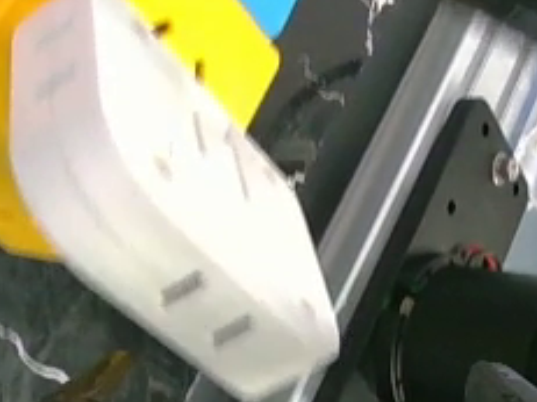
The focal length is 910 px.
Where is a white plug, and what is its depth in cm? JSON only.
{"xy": [154, 196], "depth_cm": 12.1}
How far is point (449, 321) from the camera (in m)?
0.32
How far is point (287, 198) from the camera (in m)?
0.17
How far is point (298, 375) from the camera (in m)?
0.15
